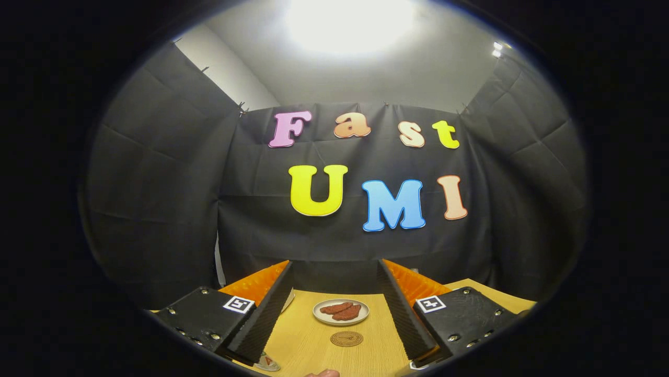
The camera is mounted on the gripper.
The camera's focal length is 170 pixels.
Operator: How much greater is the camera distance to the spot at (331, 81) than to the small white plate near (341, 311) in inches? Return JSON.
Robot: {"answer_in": 41.2}
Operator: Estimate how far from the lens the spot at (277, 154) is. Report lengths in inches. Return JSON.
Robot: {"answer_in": 34.8}
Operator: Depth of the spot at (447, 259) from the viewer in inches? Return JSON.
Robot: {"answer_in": 28.2}
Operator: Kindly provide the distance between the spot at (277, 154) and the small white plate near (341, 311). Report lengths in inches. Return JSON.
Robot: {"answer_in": 35.8}
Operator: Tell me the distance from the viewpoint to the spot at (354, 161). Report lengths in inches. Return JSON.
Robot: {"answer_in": 33.8}
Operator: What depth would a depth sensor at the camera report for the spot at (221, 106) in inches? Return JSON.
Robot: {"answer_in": 30.9}
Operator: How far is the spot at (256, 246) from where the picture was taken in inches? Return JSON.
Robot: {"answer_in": 30.4}
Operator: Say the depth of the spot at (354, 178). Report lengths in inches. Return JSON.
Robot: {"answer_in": 32.9}
